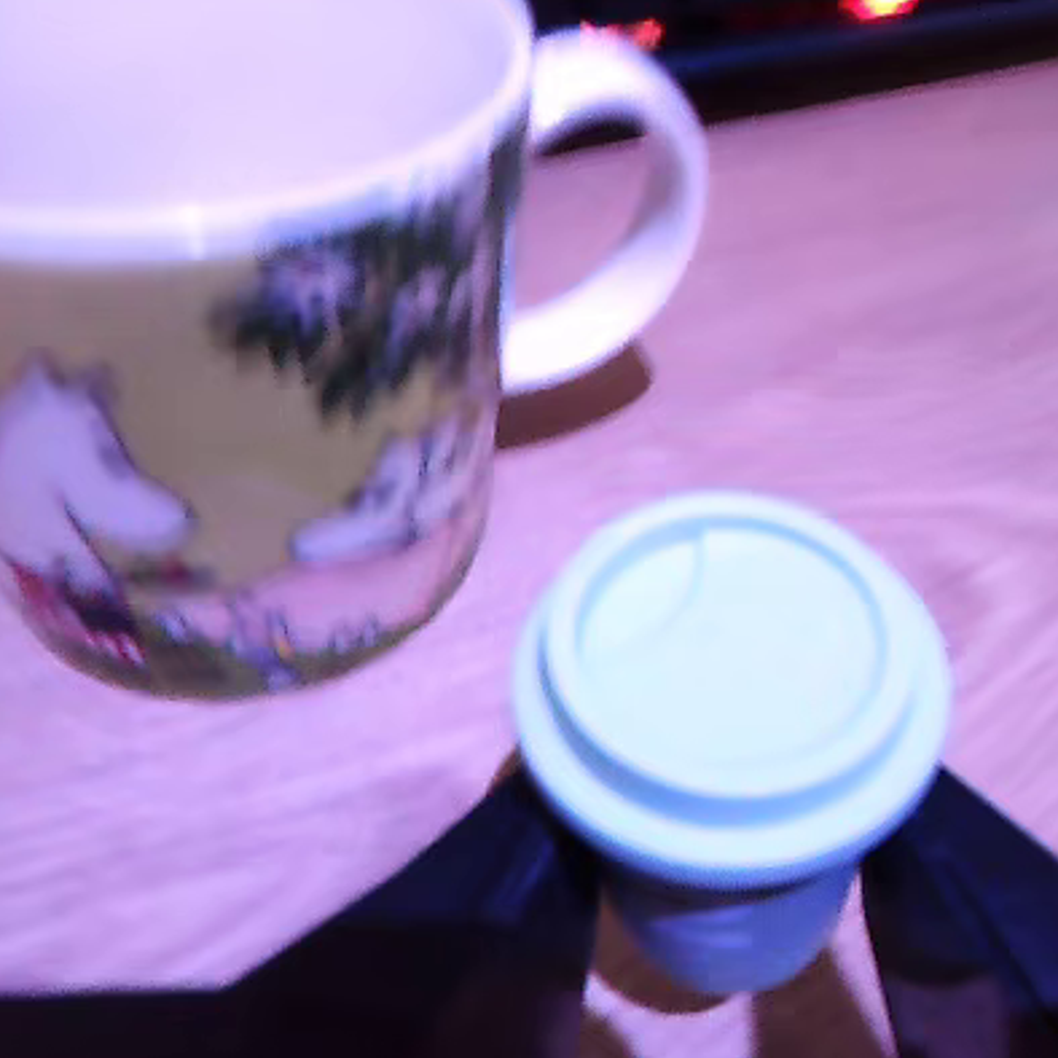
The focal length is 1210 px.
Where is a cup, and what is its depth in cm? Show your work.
Pixel: (734, 678)
Endpoints: (608, 886), (842, 529)
Span in pixels = √((842 − 608)² + (886 − 529)²) = 427 px
Actual span ≈ 3.7 cm
Distance from the camera = focal length × actual span ÷ span in pixels = 1210 × 3.7 ÷ 427 = 10.5 cm
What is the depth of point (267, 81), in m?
0.172
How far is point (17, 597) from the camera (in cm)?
15.7
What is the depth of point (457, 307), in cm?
13.5
